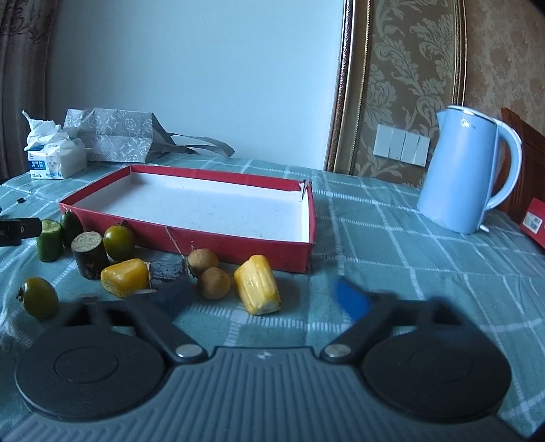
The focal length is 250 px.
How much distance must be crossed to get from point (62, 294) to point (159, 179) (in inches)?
11.19

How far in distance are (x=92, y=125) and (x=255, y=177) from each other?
446 mm

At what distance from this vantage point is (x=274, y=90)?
2.298ft

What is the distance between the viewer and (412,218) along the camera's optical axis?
0.408m

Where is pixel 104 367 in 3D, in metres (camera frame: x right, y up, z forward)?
(-0.037, -0.035, 0.043)

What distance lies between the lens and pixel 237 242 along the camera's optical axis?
23.6cm

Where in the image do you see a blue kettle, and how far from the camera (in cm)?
[467, 173], 35.1 cm

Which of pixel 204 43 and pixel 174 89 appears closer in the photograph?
pixel 204 43

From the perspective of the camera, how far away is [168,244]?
249 mm

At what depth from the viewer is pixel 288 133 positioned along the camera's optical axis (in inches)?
29.45

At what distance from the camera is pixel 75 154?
0.440 meters

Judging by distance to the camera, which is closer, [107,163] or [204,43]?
[107,163]

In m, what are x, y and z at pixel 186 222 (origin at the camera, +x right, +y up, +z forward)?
(-0.098, -0.008, 0.315)

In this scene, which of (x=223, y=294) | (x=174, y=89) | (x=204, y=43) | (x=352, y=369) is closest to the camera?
(x=352, y=369)

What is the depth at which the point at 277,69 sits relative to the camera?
2.201 feet

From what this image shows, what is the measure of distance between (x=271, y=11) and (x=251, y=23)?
0.250 feet

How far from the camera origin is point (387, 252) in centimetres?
29.8

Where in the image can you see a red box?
(535, 221)

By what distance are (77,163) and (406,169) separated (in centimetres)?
86.9
